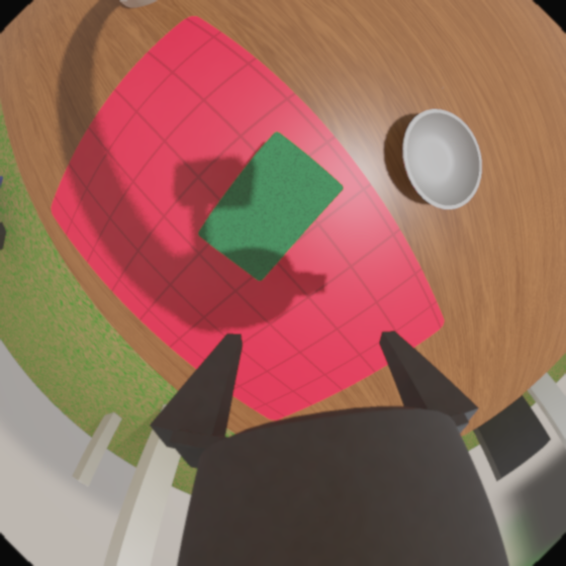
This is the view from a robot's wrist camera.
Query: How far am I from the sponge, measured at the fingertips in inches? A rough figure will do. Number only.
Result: 3
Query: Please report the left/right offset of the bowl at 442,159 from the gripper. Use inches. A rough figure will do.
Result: right: 5
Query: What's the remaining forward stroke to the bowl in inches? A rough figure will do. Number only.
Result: 4
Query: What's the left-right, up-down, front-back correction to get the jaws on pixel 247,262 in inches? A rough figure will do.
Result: left: 2, then up: 1, then forward: 2
